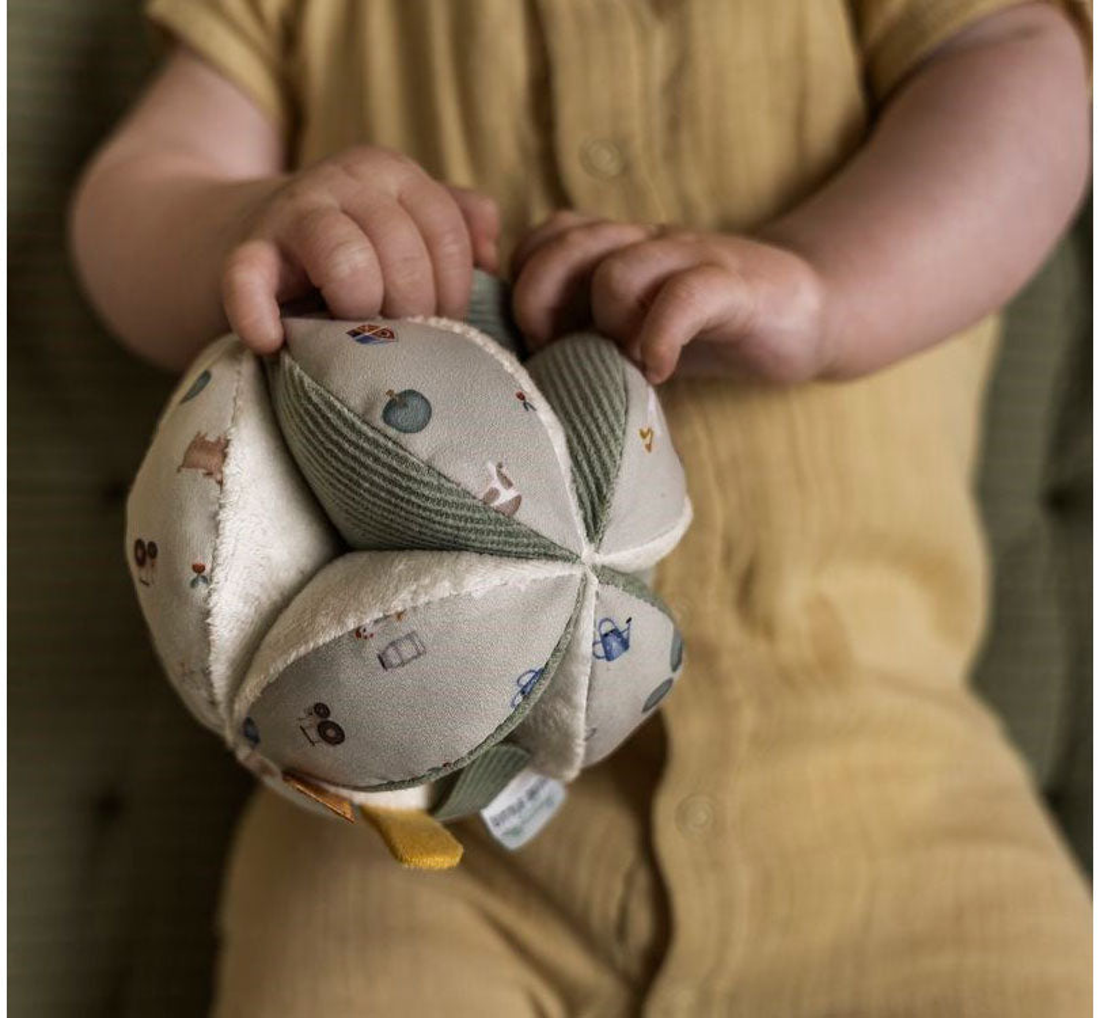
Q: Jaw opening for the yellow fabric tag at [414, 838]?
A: Something like 1.3 cm.
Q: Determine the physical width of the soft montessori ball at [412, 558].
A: Something like 11.8 cm.
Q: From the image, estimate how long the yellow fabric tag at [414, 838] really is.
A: Looks like 2.6 cm.
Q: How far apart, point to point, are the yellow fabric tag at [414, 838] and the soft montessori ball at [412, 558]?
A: The distance is about 6.9 cm.
